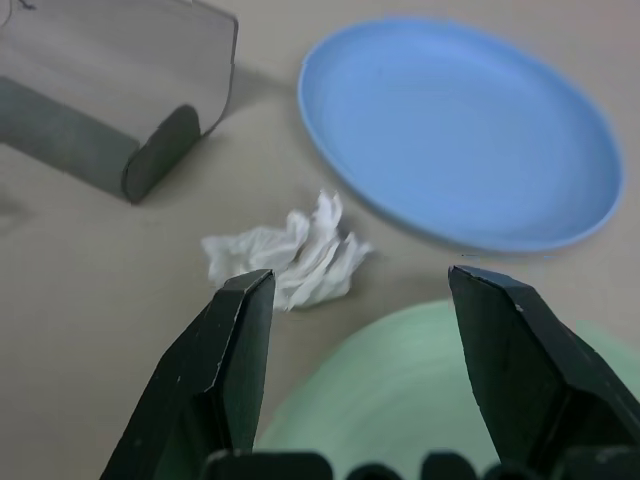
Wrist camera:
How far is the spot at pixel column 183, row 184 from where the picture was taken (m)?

0.182

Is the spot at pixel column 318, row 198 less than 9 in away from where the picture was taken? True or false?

true

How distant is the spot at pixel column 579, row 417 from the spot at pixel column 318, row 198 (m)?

0.133

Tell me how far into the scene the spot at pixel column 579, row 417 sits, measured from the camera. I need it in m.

0.061

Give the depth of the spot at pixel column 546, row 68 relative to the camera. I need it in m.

0.282

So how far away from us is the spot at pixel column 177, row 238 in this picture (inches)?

6.6

